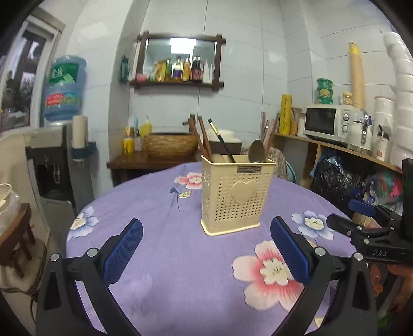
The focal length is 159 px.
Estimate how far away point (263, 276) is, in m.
0.209
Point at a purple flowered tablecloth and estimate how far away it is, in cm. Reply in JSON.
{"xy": [180, 258], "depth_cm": 24.6}
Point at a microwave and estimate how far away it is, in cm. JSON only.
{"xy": [330, 122], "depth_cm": 77.9}
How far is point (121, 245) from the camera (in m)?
0.076
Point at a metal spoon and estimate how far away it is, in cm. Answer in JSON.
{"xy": [257, 150], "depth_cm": 31.8}
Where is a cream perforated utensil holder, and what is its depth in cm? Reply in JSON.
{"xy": [236, 193], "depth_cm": 29.2}
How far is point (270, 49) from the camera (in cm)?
115.3
